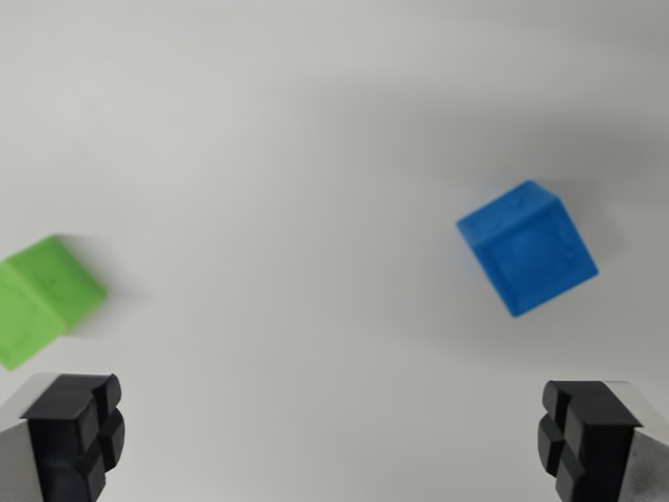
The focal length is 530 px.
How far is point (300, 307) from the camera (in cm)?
36.8
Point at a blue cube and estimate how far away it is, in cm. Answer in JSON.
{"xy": [528, 250], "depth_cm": 30.2}
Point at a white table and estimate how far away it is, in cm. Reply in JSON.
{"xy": [293, 157], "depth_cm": 33.7}
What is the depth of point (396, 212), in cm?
34.7
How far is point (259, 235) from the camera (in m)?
0.353
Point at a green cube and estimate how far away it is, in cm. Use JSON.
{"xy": [42, 297], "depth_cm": 31.8}
